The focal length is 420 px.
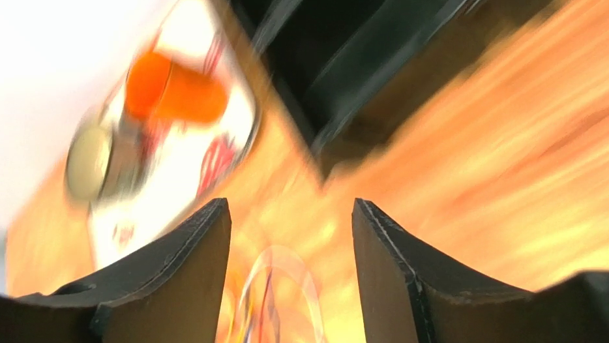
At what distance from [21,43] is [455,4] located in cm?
58.5

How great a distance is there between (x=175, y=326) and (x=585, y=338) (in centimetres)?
7.0

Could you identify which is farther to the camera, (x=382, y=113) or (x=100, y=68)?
(x=100, y=68)

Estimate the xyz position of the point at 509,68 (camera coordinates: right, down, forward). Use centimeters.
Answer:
(14.3, -7.2, 29.4)

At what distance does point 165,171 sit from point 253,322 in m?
0.225

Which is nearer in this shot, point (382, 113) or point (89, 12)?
point (382, 113)

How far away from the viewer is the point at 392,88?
29.0cm

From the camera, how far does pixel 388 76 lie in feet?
0.882

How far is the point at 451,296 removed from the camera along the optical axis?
62 millimetres

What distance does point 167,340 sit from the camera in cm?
7.8

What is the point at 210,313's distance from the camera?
4.58 inches

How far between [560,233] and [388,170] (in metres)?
0.125

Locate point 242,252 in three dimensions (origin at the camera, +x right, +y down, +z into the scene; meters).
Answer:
(-0.063, 0.082, 0.427)

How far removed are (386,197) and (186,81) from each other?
242 mm

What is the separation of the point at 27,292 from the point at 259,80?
62.9cm

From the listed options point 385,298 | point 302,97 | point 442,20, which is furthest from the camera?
point 302,97

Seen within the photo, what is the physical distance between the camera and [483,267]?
0.946 feet

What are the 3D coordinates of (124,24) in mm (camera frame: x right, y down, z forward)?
(-264, -217, 602)

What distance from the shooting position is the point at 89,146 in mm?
579

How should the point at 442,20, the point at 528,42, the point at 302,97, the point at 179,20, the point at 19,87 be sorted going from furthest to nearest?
the point at 19,87
the point at 179,20
the point at 302,97
the point at 528,42
the point at 442,20

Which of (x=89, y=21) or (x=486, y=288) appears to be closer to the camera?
(x=486, y=288)

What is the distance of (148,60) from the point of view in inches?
18.02

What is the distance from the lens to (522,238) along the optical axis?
0.276m
